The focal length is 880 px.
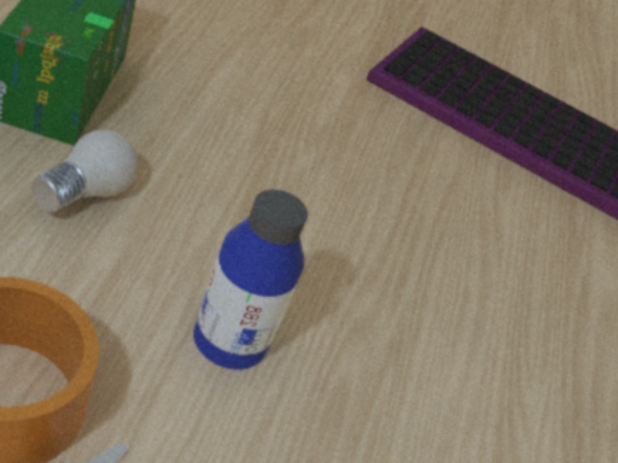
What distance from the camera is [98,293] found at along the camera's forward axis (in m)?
0.534

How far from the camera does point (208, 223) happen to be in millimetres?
612

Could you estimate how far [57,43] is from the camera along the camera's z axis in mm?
584

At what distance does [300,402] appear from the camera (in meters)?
0.522

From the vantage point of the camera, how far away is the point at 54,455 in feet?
1.449

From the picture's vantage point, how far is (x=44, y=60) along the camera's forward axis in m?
0.584

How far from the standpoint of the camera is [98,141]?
0.571 metres

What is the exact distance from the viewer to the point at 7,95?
1.988 ft
